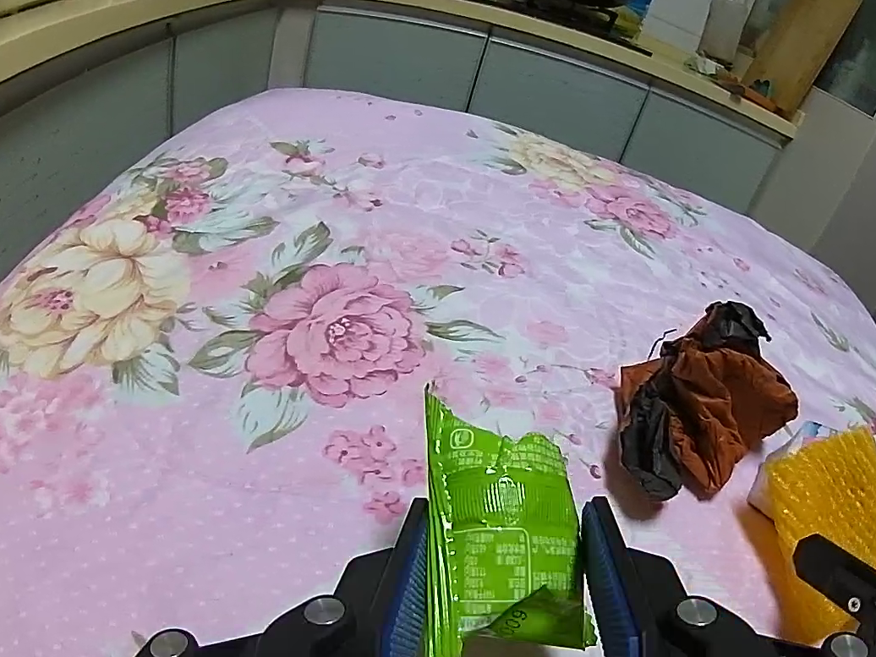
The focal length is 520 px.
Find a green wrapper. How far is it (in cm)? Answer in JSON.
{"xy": [502, 506], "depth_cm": 10.7}
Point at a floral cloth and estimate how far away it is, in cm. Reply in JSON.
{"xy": [173, 423], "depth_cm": 15.6}
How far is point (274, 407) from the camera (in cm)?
17.4
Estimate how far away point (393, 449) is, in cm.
17.8
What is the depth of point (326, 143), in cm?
31.7
